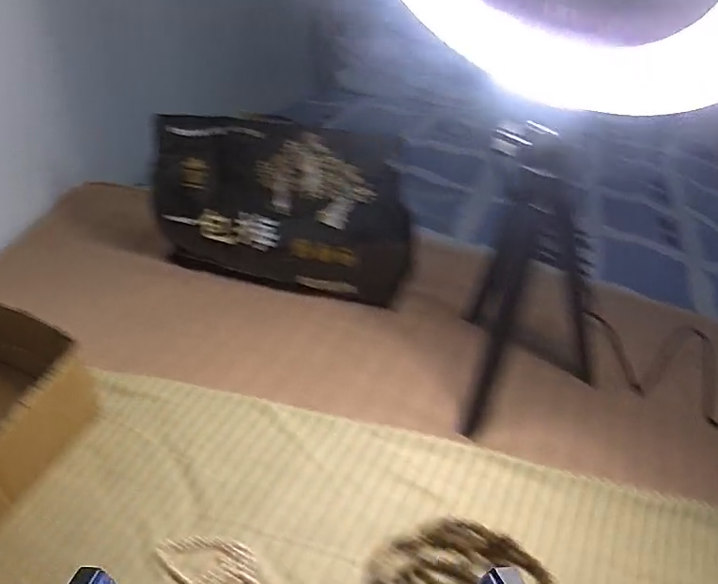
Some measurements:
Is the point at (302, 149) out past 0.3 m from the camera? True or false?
true
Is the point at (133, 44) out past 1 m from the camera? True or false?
false
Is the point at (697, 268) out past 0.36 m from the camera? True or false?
true
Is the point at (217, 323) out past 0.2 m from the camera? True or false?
true
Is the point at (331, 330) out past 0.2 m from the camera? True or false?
true
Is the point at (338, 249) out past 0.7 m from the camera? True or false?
false
